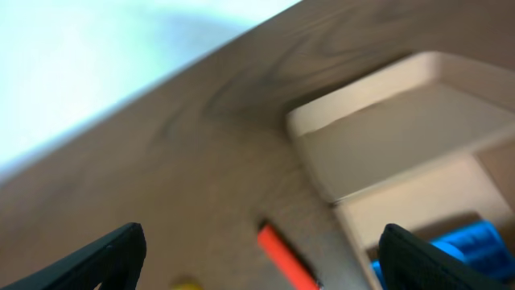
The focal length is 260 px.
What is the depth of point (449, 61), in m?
0.361
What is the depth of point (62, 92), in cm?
42.6
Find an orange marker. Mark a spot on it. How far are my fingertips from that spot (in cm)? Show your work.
Where the fingertips would meet: at (256, 237), depth ≈ 9.5 cm
Orange marker: at (279, 254), depth ≈ 31.4 cm
Ahead = object depth - fingertip depth = 31.4 - 9.5 = 21.9 cm
Right of the fingertips ≈ 2.5 cm
Down from the fingertips ≈ 9.7 cm
Distance = √(ahead² + right² + down²) = √(21.9² + 2.5² + 9.7²) = 24.1 cm
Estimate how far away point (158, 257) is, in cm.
37.5
